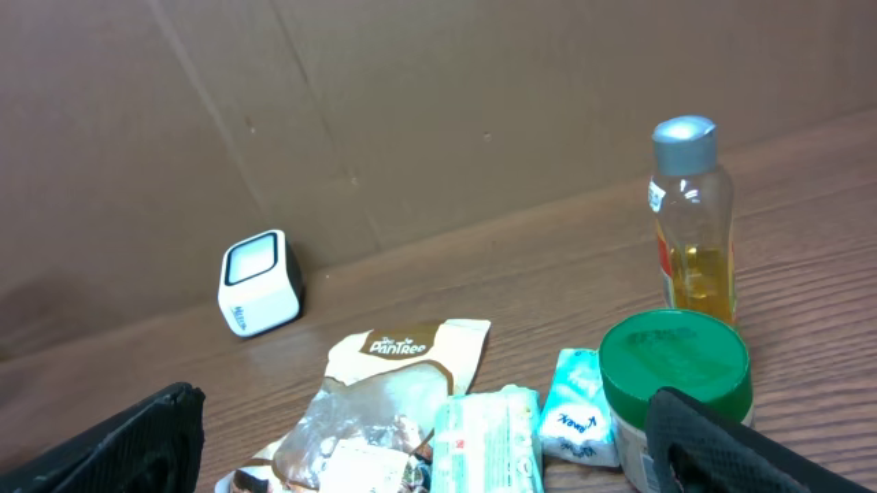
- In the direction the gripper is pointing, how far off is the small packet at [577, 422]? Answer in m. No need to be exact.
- 0.12 metres
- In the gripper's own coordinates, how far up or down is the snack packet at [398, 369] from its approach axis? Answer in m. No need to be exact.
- Down by 0.18 metres
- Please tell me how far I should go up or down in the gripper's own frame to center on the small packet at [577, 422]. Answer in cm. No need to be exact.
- Down by 13 centimetres
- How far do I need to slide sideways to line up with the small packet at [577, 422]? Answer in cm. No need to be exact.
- Right by 8 centimetres
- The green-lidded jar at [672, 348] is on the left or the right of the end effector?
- Right
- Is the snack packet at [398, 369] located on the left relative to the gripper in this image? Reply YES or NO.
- YES
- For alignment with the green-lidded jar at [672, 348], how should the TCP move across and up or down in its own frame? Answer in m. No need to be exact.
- Right by 0.11 metres and down by 0.06 metres
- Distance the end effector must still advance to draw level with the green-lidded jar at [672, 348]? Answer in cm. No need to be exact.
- 10 centimetres
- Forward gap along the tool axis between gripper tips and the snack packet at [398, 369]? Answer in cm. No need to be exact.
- 22 centimetres
